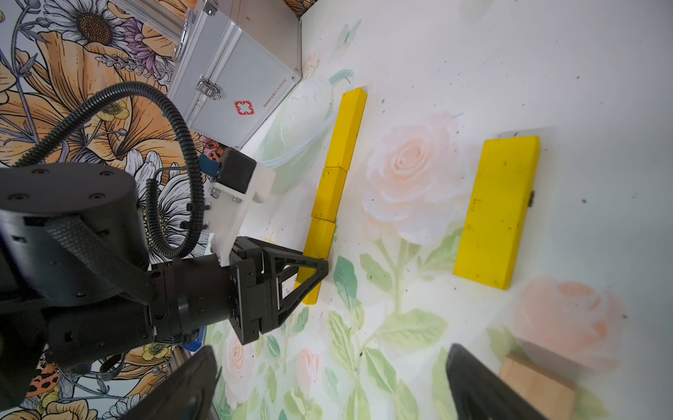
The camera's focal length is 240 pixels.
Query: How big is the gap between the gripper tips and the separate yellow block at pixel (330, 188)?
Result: ~205 millimeters
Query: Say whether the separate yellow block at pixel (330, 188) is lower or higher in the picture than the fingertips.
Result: higher
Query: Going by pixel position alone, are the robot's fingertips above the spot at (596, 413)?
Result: yes
